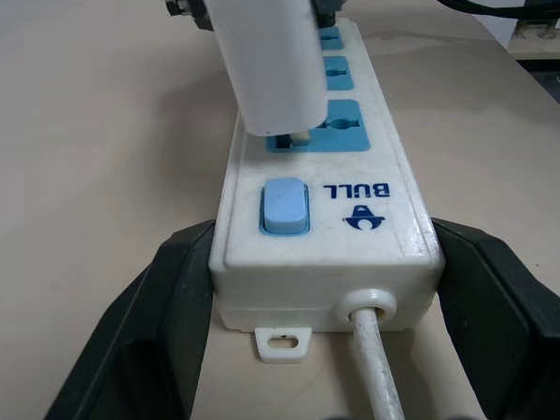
| camera range to the switch located at (x=286, y=207) (centimetres) | 9.2 |
| distance the point at (x=301, y=285) to the switch located at (x=286, y=207) (centimetres) | 1.9 |
| nearest pick (the point at (x=241, y=173), the point at (x=327, y=266)) | point at (x=327, y=266) |
| more remote of the point at (x=261, y=232) and the point at (x=538, y=119) | point at (x=538, y=119) |
| sensor-to-point at (x=448, y=315) distance (centimetres) | 8.6 |
